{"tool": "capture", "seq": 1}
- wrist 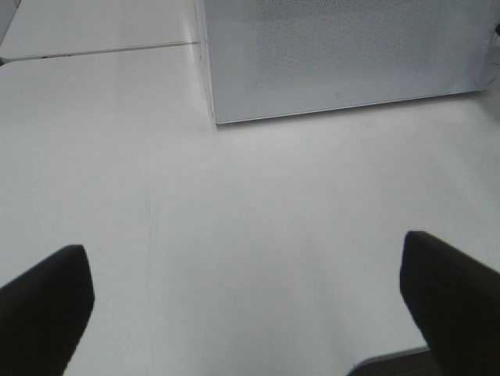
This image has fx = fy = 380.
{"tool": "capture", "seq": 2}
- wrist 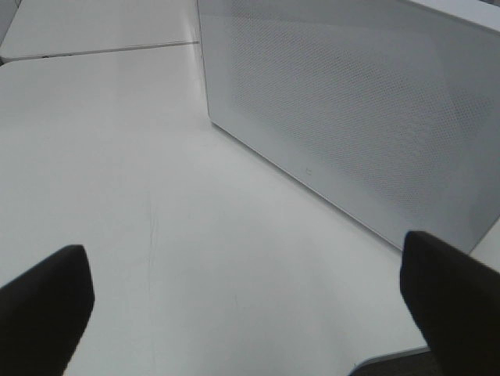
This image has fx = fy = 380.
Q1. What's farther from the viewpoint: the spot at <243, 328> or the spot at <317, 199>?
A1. The spot at <317, 199>

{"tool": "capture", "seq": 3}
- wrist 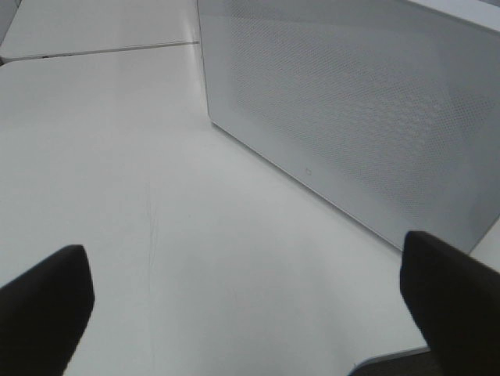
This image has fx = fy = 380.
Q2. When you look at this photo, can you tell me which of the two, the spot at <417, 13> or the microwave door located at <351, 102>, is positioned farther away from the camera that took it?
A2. The microwave door located at <351, 102>

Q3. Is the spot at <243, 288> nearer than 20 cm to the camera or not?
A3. No

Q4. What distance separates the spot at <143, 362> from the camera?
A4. ~34.2 cm

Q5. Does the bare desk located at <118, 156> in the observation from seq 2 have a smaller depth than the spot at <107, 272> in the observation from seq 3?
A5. No

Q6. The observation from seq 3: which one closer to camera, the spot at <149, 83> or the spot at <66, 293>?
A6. The spot at <66, 293>

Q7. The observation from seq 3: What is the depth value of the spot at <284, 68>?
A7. ~38.1 cm

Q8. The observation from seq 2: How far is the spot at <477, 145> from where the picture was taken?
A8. ~27.9 cm

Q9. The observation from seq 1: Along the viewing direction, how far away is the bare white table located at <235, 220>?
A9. ~44.3 cm

